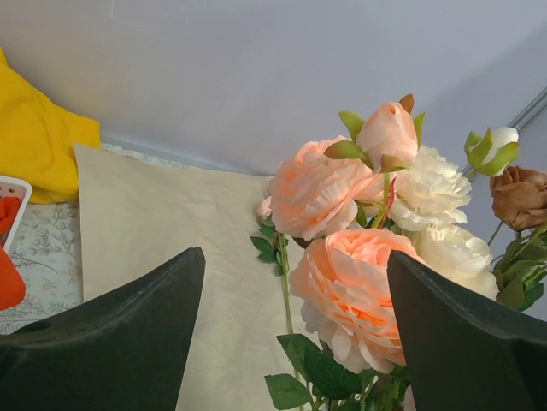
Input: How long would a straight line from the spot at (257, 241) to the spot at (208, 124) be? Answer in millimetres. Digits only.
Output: 274
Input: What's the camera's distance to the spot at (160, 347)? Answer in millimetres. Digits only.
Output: 105
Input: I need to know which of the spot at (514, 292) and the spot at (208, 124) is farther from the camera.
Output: spot at (208, 124)
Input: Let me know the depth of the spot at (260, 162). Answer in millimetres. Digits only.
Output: 904
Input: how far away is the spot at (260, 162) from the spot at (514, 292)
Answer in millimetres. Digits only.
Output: 729
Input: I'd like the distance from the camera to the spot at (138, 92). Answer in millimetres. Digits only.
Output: 727
